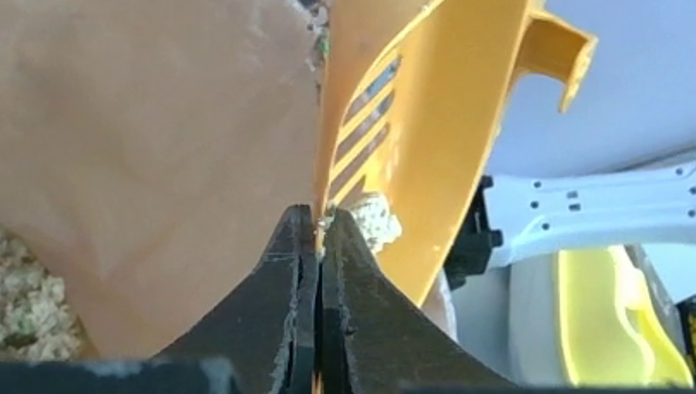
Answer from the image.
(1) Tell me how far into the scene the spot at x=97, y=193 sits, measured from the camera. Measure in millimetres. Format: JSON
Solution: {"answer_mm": 310}
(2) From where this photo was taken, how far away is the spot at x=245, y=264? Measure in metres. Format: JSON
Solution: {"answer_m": 0.300}
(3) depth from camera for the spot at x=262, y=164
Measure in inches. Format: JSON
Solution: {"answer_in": 11.1}
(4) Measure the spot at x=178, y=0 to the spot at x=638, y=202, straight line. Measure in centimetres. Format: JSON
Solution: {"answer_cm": 44.2}
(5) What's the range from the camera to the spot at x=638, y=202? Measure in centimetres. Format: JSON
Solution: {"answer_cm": 57.1}
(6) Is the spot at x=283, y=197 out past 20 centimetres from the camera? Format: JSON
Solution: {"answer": true}
